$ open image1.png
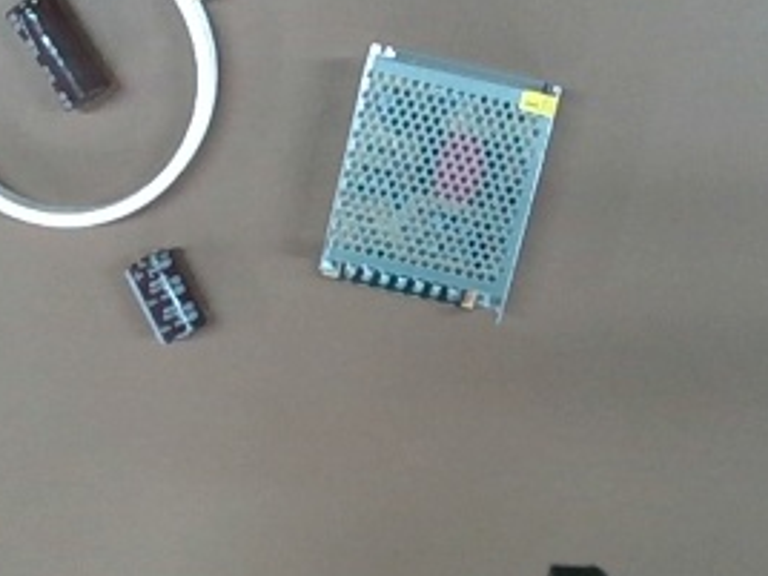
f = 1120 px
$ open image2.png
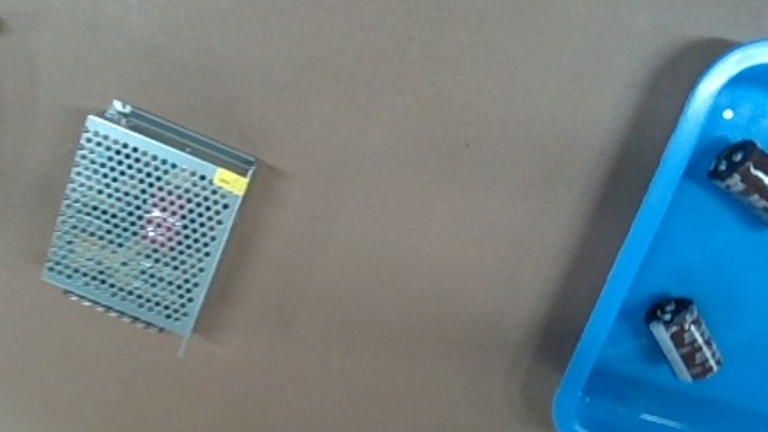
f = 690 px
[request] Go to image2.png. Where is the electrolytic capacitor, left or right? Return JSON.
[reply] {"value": "right"}
